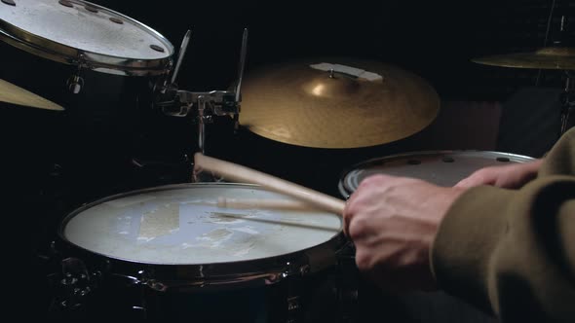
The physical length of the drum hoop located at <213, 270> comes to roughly 33.1 cm.
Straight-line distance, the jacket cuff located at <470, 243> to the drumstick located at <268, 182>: 36.9 cm.
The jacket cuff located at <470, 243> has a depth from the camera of 71.9 cm.
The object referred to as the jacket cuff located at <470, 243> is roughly 10.7 cm long.
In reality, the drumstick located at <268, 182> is 1.4 cm wide.
